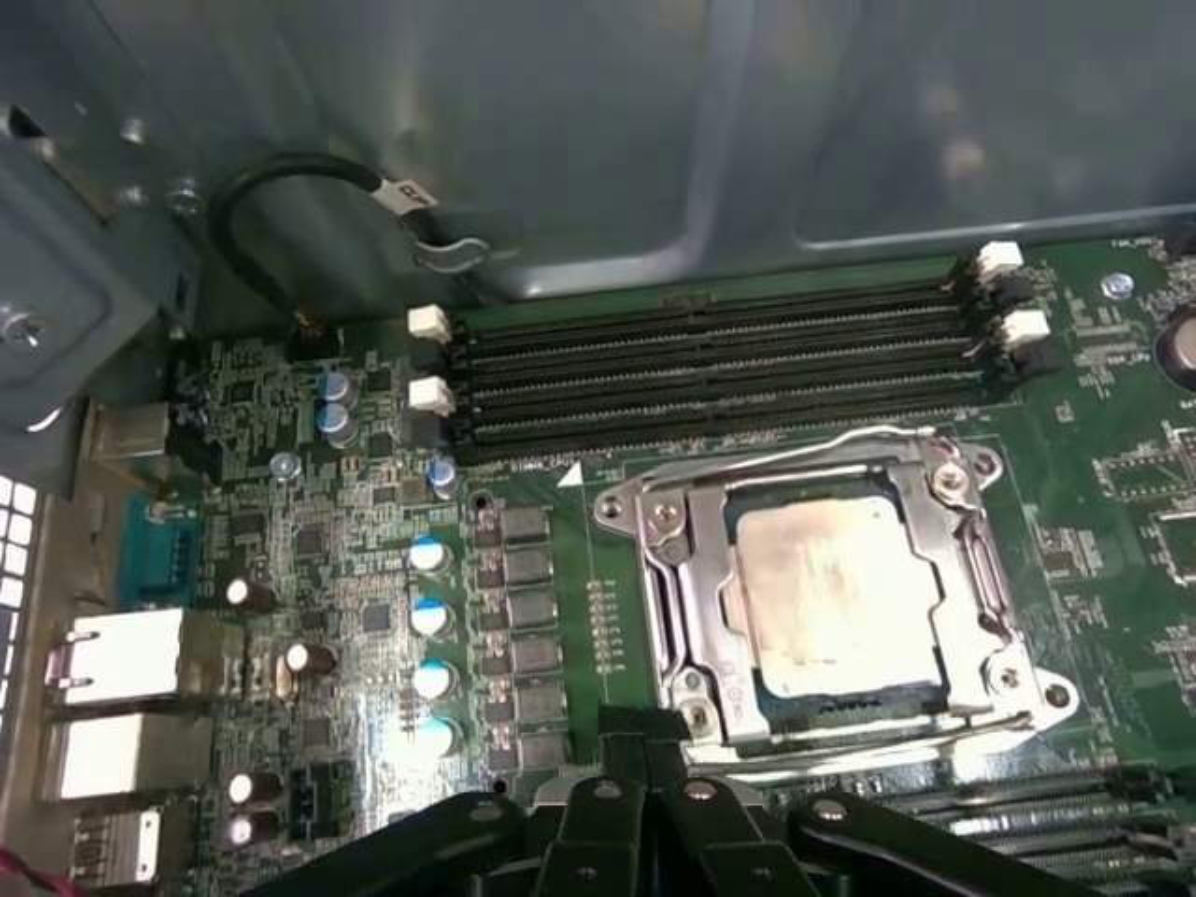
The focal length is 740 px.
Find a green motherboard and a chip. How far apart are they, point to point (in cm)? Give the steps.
Green motherboard: at (1090, 505), depth ≈ 18.3 cm
Chip: at (529, 565), depth ≈ 17.7 cm
Difference across the image ≈ 14.0 cm
Depth difference = 18.3 − 17.7 = 0.6 cm
Straight-line distance = √(difference across the image² + depth difference²) = √(14.0² + 0.6²) = 14.0 cm
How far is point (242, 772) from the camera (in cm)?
16.7
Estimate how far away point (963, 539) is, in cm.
17.5
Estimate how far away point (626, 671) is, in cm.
17.2
